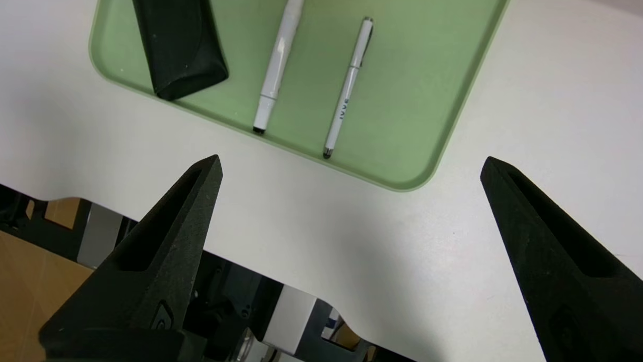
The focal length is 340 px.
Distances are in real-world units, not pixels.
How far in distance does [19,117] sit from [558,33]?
0.58 meters

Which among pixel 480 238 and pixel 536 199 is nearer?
pixel 536 199

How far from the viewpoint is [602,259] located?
0.08m

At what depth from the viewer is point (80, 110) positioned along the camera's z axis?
38.2 centimetres

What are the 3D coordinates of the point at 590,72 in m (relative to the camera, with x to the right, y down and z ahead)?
(0.250, -0.101, 0.316)

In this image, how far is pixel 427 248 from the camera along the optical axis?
35.8 cm

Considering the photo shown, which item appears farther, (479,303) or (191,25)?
(479,303)

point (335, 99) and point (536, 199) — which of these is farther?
point (335, 99)

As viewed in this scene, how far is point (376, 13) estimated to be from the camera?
13.00 inches

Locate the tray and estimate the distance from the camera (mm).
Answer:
(429,123), 339 mm

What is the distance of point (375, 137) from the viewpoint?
0.35 meters

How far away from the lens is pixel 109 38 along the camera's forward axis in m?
0.36

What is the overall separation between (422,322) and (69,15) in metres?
0.51

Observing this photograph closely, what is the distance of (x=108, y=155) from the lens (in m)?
0.39

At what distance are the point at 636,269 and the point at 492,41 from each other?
0.27 meters

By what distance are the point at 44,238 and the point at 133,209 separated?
0.26m

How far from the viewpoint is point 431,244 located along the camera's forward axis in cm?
35.6

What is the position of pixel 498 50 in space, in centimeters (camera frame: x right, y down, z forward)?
(16.7, -12.3, 32.3)
